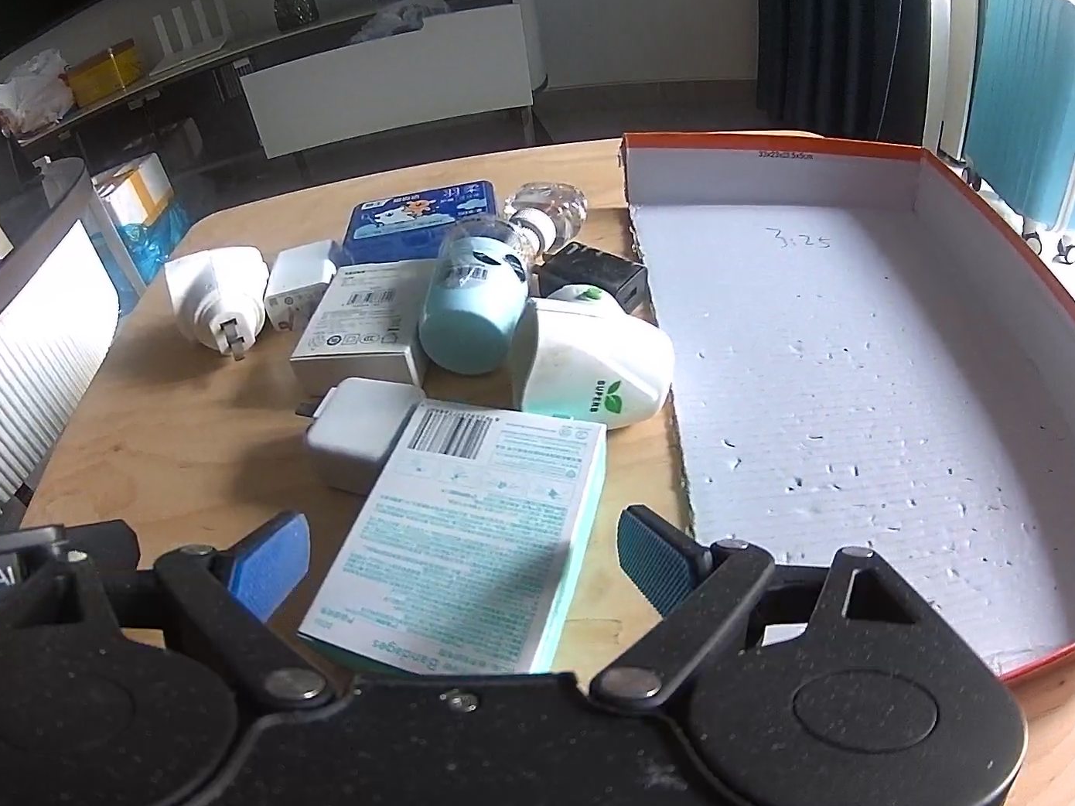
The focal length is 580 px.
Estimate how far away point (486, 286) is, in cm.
24.2
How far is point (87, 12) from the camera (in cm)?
116.7
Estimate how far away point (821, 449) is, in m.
0.196
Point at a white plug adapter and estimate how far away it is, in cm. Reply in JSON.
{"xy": [211, 296], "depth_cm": 28.1}
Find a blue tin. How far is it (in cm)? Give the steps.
Position in the image: (419, 218)
Opposite edges: (342, 240), (496, 212)
Apparent span = √((496 − 342)² + (240 − 212)²) = 157 px
True span ≈ 8.8 cm
Distance = focal length × true span ÷ apparent span = 580 × 8.8 ÷ 157 = 32.5 cm
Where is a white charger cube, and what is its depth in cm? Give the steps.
Position in the image: (355, 431)
Opposite edges: (324, 482), (384, 381)
Apparent span = √((384 − 324)² + (482 − 381)²) = 117 px
True span ≈ 4.6 cm
Distance = focal length × true span ÷ apparent span = 580 × 4.6 ÷ 117 = 22.8 cm
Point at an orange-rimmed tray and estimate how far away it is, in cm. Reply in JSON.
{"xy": [846, 378], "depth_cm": 21.8}
